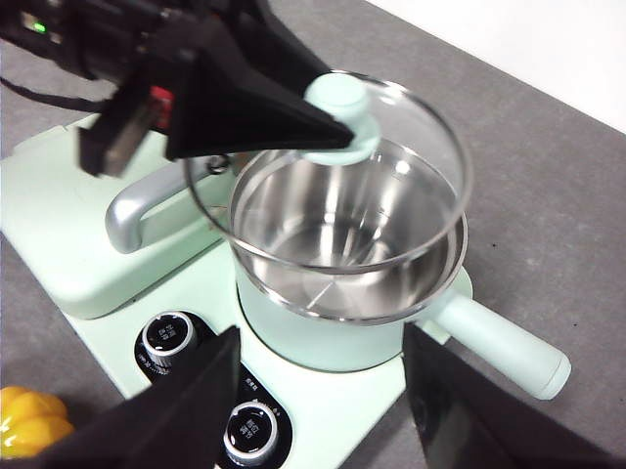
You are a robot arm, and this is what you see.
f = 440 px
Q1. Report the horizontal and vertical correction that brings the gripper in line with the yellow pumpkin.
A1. Just 18.4 cm left and 14.4 cm down.

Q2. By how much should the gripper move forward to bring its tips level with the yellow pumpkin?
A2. 11.6 cm ahead.

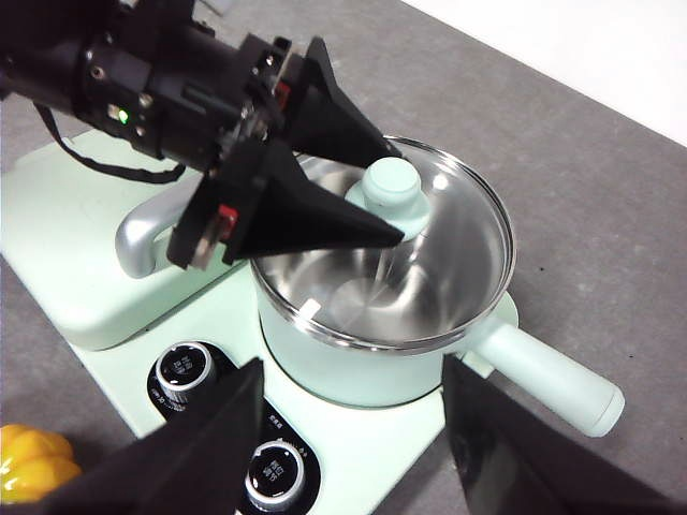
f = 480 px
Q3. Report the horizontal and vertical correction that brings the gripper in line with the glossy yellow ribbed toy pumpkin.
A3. Just 18.7 cm left and 14.2 cm down.

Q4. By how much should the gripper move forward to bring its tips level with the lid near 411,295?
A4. 21.2 cm ahead.

